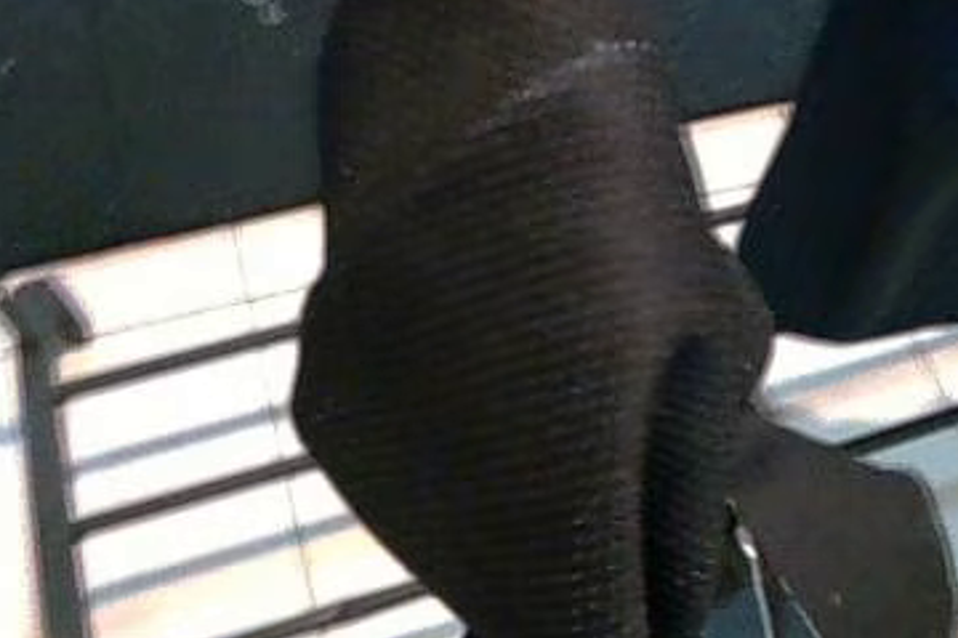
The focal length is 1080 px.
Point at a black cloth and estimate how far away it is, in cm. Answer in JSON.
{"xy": [533, 352], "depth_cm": 6.2}
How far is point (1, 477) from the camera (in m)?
0.789
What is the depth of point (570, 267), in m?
0.062
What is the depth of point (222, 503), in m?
0.791
